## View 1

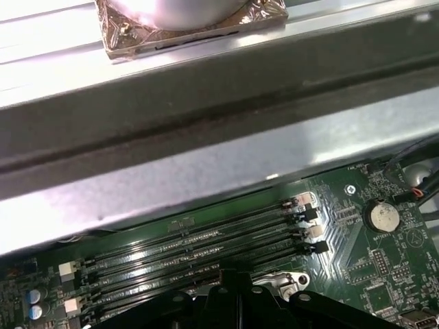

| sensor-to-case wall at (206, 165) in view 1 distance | 1.4 inches |
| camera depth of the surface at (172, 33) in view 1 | 9.0 inches |
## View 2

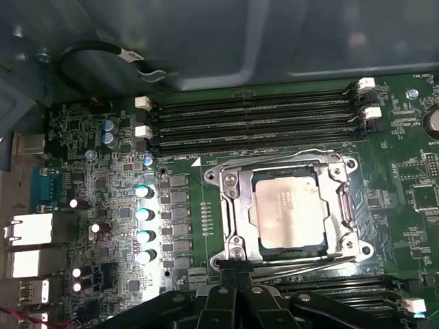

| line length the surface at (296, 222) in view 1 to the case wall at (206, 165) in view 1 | 6.1 inches |
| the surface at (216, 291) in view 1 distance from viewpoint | 4.3 inches |
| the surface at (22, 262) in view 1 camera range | 6.8 inches |
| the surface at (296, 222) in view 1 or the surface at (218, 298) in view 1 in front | the surface at (218, 298) in view 1 |
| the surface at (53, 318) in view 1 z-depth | 6.6 inches |
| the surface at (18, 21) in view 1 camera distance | 9.4 inches |
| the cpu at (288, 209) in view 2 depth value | 6.7 inches |
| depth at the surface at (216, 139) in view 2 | 7.4 inches |
